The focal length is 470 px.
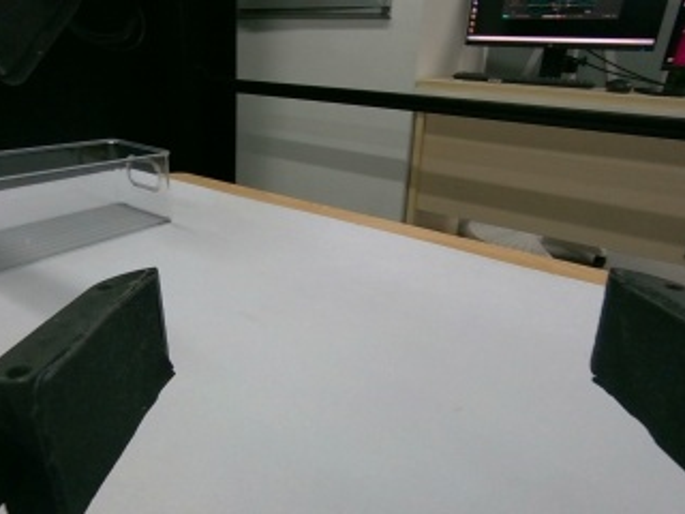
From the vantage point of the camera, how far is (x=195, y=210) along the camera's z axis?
525mm

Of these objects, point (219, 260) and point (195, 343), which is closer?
point (195, 343)

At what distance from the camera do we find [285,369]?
0.878 feet

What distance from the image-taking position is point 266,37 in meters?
1.69

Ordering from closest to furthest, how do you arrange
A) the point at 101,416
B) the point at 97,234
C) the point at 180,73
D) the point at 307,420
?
the point at 101,416 < the point at 307,420 < the point at 97,234 < the point at 180,73

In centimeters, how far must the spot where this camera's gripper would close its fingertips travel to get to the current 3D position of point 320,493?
12.3

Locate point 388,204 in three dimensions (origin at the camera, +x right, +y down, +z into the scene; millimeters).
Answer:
(162, -184, 1639)

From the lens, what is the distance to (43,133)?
131.8cm

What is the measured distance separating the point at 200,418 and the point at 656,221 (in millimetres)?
1406

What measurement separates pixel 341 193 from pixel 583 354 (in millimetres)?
1464

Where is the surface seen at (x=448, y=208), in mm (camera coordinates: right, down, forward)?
(357, -162, 1570)

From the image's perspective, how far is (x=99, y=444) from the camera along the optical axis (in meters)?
0.07

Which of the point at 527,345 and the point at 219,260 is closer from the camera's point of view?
the point at 527,345

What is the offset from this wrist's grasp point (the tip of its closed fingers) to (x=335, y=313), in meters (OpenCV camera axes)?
(-0.013, 0.034, 0.217)

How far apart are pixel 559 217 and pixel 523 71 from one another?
914mm

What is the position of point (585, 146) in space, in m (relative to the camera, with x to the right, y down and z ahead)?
(0.679, -0.308, 1.301)

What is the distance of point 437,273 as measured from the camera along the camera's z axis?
40.4 cm

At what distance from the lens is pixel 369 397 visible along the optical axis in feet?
0.82

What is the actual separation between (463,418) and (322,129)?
1.55 m

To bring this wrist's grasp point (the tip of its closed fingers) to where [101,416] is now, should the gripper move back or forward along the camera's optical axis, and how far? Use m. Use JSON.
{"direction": "back", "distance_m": 0.042}

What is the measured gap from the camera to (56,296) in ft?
1.08

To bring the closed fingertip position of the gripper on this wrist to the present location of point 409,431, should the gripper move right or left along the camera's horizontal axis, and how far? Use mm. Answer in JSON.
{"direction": "right", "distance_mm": 26}

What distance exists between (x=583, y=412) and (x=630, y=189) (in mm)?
1253

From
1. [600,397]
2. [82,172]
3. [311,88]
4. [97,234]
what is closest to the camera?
[600,397]

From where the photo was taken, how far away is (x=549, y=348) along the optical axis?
0.30m

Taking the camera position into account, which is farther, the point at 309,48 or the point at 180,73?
the point at 309,48

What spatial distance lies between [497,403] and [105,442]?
22.2 cm
